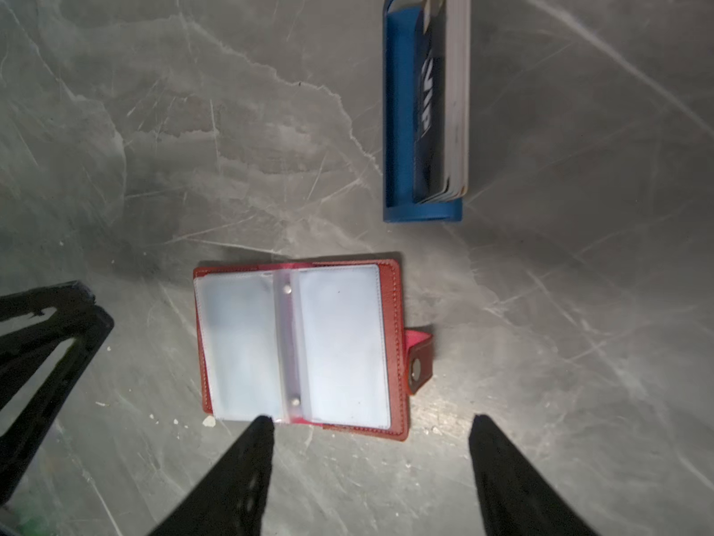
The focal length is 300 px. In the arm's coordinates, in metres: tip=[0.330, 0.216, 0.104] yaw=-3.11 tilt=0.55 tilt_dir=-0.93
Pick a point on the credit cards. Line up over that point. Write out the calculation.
Credit cards: at (458, 92)
Going straight down, the gripper lands at: (399, 371)
Offset right in the image ~ 0.026 m
Offset up in the image ~ 0.108 m
Image right, in the arm's axes = (cos(yaw), sin(yaw)) = (cos(-3.11), sin(-3.11)) = (-1.000, -0.032)
Image up, in the arm's axes = (-sin(yaw), cos(yaw)) = (0.032, -1.000)
Move = offset right * image right + offset up * image up = 0.026 * (-1.000, -0.032) + 0.108 * (0.032, -1.000) = (-0.023, -0.109) m
Target = tip + move = (0.330, 0.216) + (-0.023, -0.109) = (0.307, 0.107) m
Distance to move = sqrt((-0.023)**2 + (-0.109)**2) = 0.111 m
Already lined up (within 0.02 m)? 0.111 >= 0.02, so no
